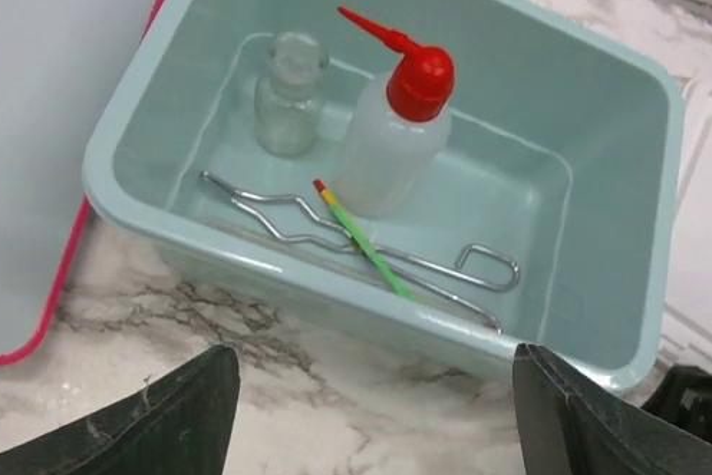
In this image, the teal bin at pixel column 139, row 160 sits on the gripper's left.
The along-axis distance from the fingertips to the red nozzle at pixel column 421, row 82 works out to 8.3 inches.
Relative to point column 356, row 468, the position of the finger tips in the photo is higher.
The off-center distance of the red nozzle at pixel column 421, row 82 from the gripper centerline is 0.6 inches right.
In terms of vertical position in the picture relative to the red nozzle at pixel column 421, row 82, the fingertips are further down.
